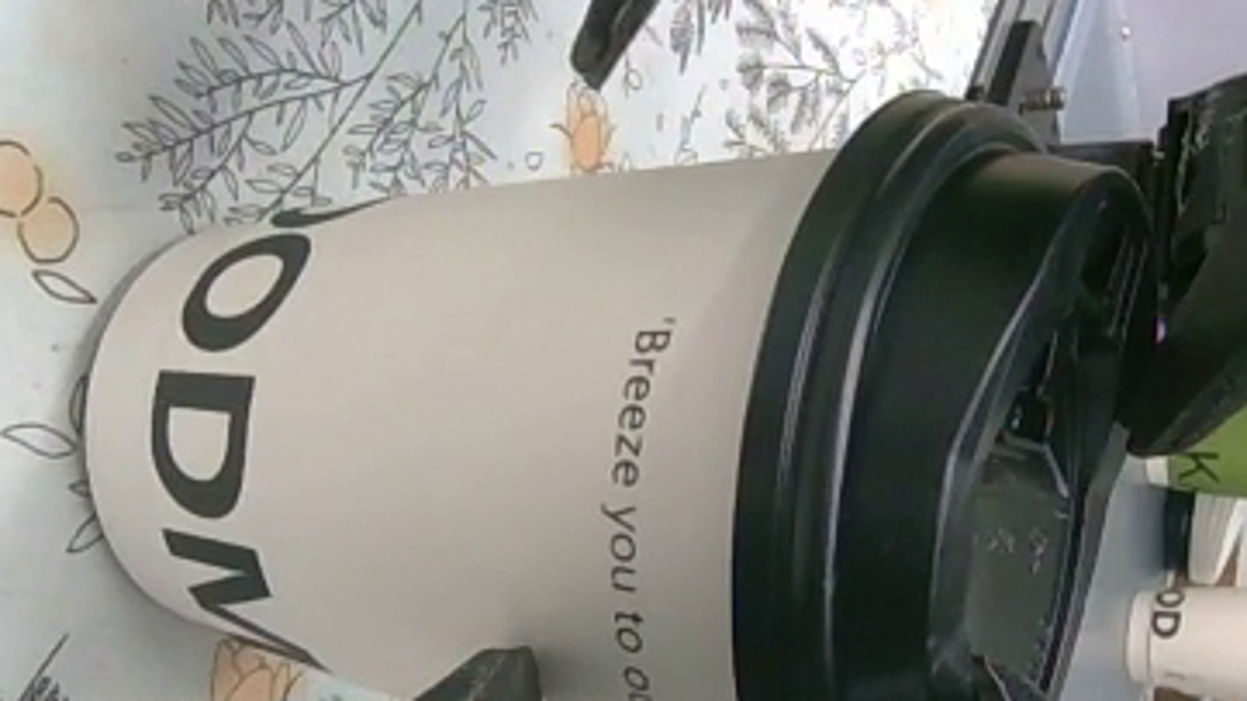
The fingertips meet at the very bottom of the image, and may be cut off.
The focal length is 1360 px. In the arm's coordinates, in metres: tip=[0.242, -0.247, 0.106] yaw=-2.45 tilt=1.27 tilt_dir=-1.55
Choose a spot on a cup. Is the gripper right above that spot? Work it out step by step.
Cup: pixel (474, 495)
Where the gripper would land: (293, 650)
Gap right in the image: about -0.016 m (as if seen from straight overhead; perspective puts the point's pixel right of the landing spot)
Gap up in the image: about 0.021 m
Image right, in the arm's axes = (cos(yaw), sin(yaw)) = (cos(-2.45), sin(-2.45)) = (-0.770, -0.638)
Image up, in the arm's axes = (-sin(yaw), cos(yaw)) = (0.638, -0.770)
Move = gap right * image right + gap up * image up = -0.016 * (-0.770, -0.638) + 0.021 * (0.638, -0.770) = (0.026, -0.006) m
New position = tip + move = (0.242, -0.247) + (0.026, -0.006) = (0.268, -0.253) m
Length of the move = sqrt(0.026^2 + (-0.006)^2) = 0.027 m
Lined up (within 0.02 m)? 0.027 >= 0.02, so no
